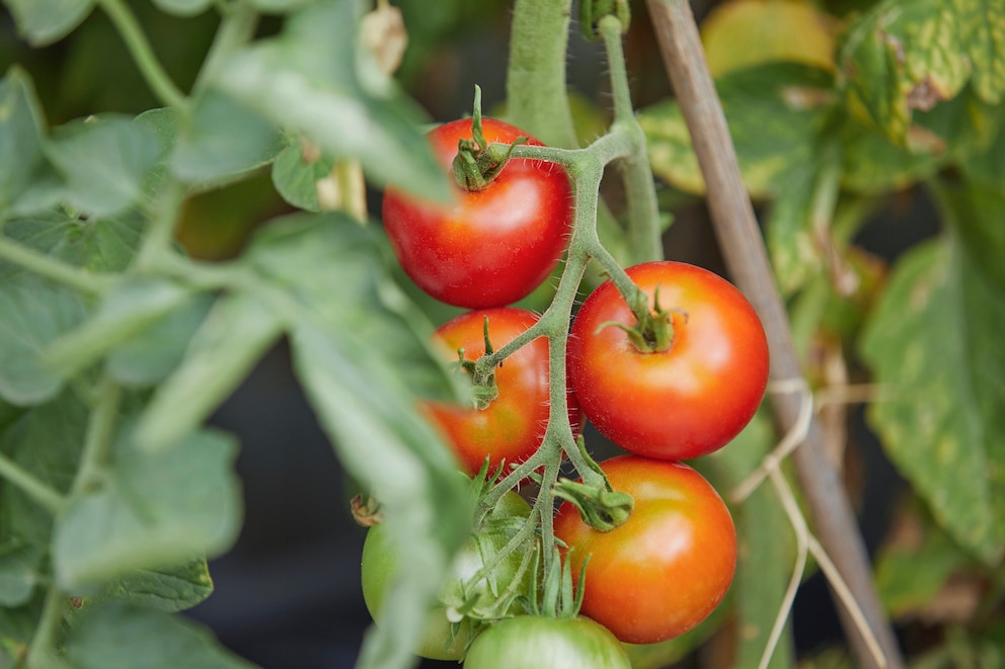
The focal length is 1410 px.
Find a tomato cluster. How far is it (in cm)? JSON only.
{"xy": [618, 387], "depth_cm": 44.9}
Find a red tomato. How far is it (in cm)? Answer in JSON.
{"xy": [672, 377], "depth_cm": 44.8}
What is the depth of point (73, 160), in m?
0.365
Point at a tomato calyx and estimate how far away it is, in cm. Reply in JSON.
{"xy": [479, 154], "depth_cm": 44.8}
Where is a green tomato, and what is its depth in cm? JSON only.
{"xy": [461, 571], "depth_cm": 44.0}
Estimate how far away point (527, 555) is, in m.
0.438
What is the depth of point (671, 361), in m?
0.449
